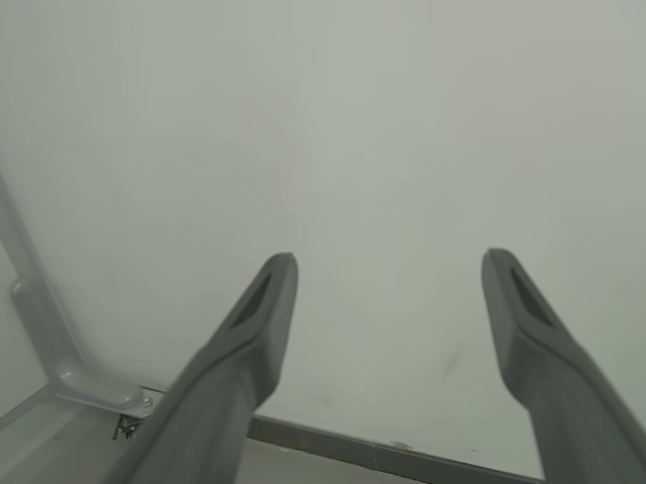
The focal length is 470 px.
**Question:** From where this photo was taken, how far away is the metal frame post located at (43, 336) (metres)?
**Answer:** 0.709

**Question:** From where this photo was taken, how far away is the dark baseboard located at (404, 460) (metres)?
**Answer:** 0.559

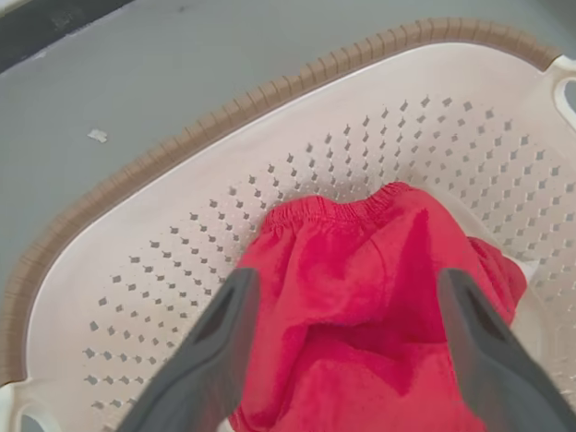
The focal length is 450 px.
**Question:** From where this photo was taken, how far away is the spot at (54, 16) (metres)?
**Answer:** 0.436

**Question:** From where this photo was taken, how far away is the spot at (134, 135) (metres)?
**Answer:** 0.420

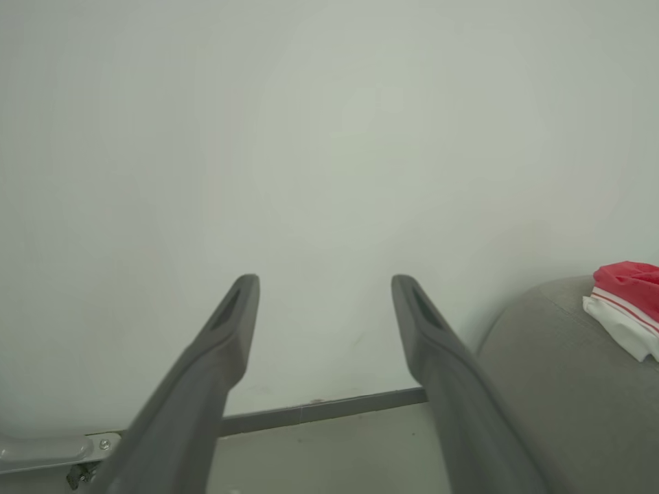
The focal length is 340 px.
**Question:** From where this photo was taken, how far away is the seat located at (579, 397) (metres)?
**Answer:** 0.460

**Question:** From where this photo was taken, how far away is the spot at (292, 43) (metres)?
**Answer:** 0.388

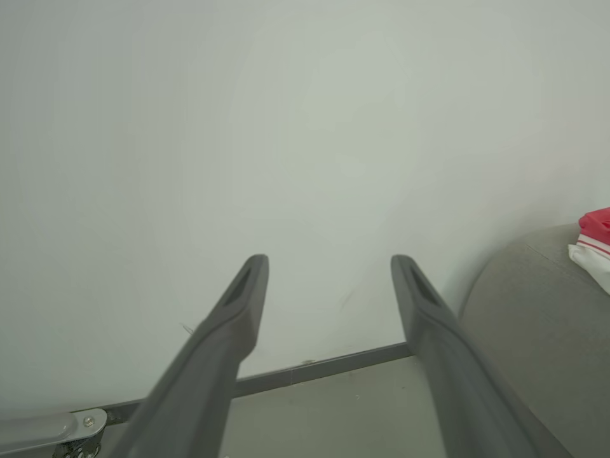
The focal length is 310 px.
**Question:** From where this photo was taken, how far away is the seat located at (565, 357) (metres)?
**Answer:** 0.391

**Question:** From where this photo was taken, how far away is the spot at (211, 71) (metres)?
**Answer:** 0.352

